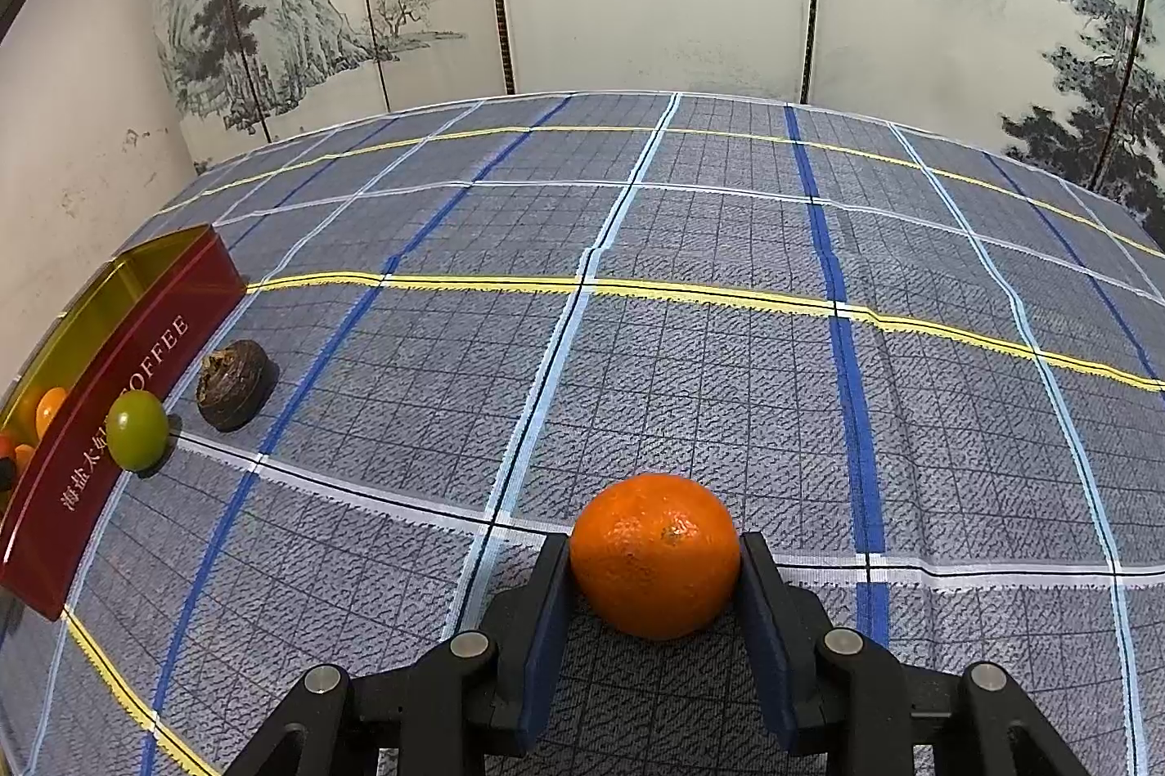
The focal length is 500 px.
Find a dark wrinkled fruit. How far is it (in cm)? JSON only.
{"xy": [237, 379], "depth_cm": 14.9}
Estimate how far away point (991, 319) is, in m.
0.191
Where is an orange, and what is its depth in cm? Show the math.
Location: (655, 549)
Edge pixels: (577, 583), (735, 530)
Size in the image = sqrt((735 - 577)**2 + (583 - 530)**2) = 167 px
Actual size ~ 3.6 cm
Distance from the camera = focal length * actual size / size in the image = 500 * 3.6 / 167 = 10.8 cm
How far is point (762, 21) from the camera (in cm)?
56.4
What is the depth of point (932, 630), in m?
0.109
